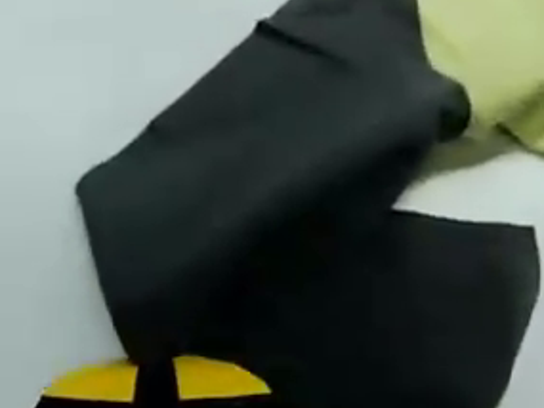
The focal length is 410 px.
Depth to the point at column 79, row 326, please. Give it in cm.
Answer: It's about 13.0 centimetres away.
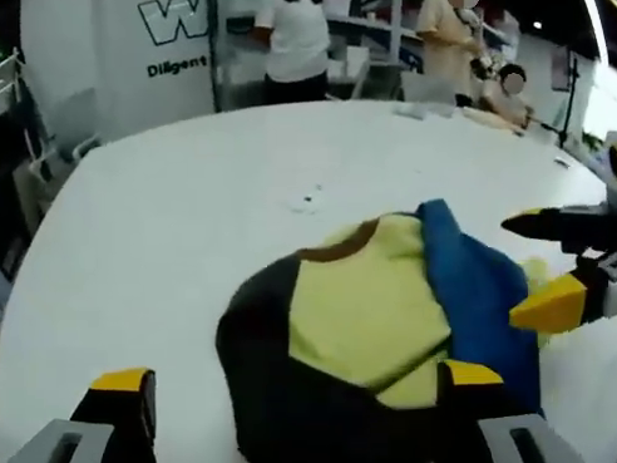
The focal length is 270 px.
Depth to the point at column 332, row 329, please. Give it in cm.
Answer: It's about 19.9 centimetres away.
